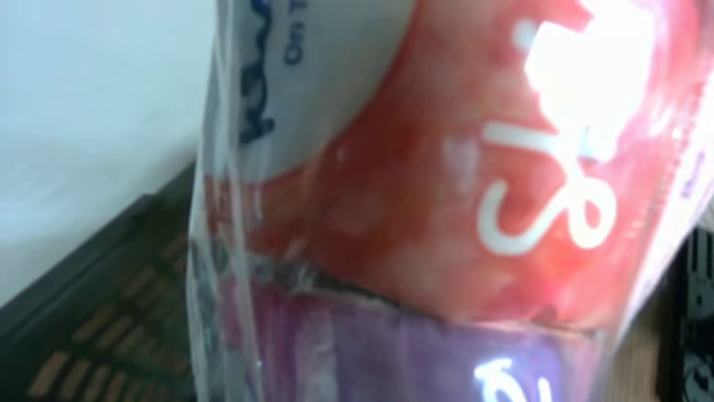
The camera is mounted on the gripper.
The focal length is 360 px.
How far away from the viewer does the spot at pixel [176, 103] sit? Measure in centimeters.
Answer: approx. 51.1 centimeters
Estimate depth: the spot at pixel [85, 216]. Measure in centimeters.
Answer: approx. 46.1 centimeters
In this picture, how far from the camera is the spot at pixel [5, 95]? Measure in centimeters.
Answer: approx. 33.7 centimeters
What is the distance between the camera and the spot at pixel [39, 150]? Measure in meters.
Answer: approx. 0.381 meters
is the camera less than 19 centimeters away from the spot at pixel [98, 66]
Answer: no
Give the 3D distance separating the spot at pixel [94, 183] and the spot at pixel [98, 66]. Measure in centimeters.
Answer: approx. 14.6 centimeters
